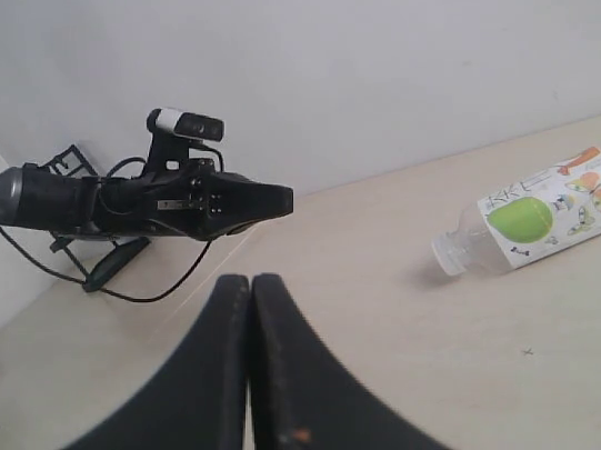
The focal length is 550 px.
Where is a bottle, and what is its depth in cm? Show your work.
Location: (551, 210)
Endpoints: (510, 185), (543, 257)
Span in pixels = sqrt((543 - 510)^2 + (257 - 185)^2) = 79 px
Physical span: about 7.0 cm
Distance from the camera = focal length * physical span / span in pixels = 550 * 7.0 / 79 = 48.7 cm
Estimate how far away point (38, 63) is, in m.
1.42
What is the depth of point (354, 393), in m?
0.07
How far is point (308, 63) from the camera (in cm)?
91.1
